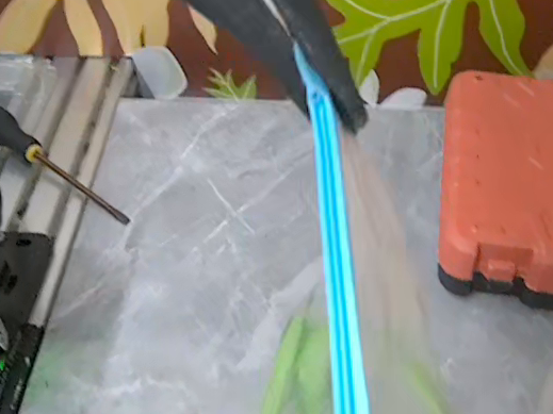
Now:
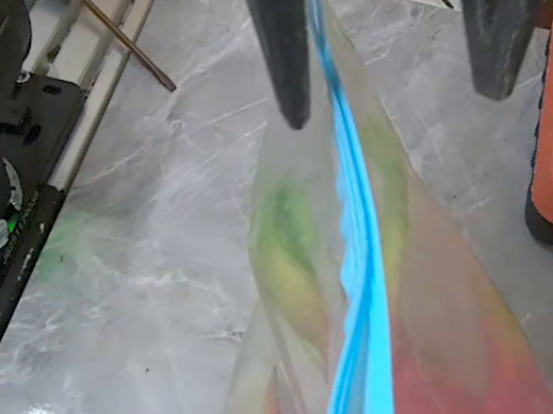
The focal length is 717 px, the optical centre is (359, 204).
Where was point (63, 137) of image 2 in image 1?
[37, 281]
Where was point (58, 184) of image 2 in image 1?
[37, 322]
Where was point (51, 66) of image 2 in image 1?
[21, 222]
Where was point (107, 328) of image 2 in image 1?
out of view
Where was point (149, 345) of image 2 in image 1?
out of view
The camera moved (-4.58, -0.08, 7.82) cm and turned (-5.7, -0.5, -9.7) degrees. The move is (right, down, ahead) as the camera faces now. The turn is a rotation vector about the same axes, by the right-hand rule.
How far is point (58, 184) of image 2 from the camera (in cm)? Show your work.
In image 1: (37, 322)
Lens distortion: small, but non-square pixels can throw off triangulation
Estimated depth ~ 41.5 cm
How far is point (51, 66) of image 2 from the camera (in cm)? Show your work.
In image 1: (21, 222)
Lens distortion: small, but non-square pixels can throw off triangulation
Estimated depth ~ 46.3 cm
